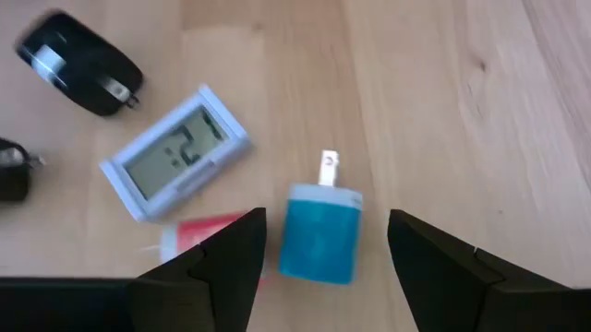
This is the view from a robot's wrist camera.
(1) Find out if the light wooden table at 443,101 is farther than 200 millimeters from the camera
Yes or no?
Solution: No
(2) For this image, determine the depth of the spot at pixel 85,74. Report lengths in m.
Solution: 0.135 meters
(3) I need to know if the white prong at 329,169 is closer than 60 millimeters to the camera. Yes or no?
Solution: No
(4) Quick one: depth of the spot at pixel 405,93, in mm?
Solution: 152 millimeters
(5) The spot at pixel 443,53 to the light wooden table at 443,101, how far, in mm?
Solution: 28 millimeters
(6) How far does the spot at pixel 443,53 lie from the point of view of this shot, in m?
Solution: 0.157 meters
